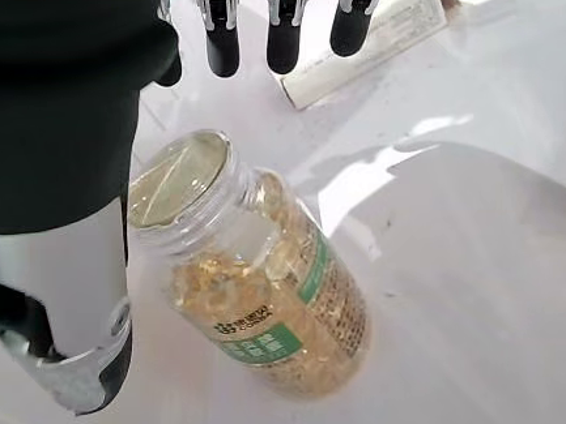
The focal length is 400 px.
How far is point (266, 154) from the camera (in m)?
0.271
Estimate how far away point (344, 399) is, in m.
0.140
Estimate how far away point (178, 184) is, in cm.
11.6
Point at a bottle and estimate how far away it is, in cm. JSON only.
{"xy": [258, 279], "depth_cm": 11.6}
